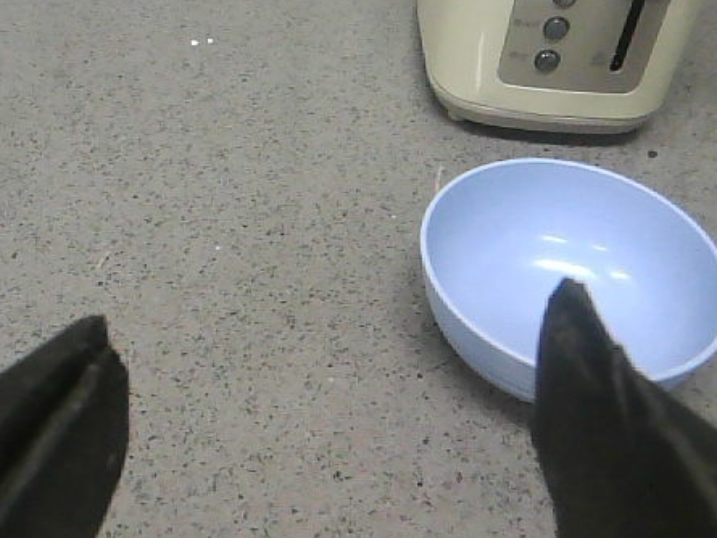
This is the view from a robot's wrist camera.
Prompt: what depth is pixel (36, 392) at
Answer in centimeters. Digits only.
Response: 8.8

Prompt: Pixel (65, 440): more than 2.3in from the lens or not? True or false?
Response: true

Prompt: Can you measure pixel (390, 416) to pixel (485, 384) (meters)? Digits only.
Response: 0.048

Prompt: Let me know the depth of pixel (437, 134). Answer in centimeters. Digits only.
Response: 49.6

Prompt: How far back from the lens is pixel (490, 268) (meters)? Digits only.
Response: 0.396

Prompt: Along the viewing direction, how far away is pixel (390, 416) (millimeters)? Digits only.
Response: 350

